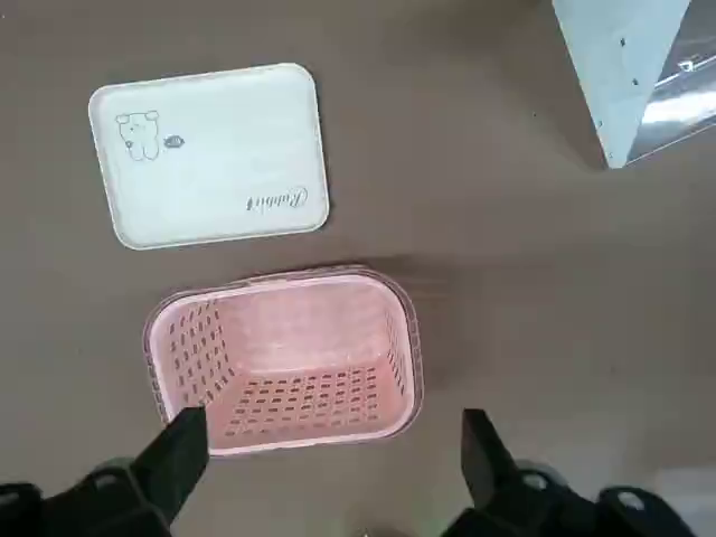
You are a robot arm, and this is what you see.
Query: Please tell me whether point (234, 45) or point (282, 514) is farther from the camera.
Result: Point (282, 514) sits farther back.
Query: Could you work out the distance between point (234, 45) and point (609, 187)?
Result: Approximately 0.542 m.
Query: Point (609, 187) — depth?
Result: Point (609, 187) sits about 0.595 m away.
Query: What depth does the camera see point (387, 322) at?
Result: Maybe 0.619 m.
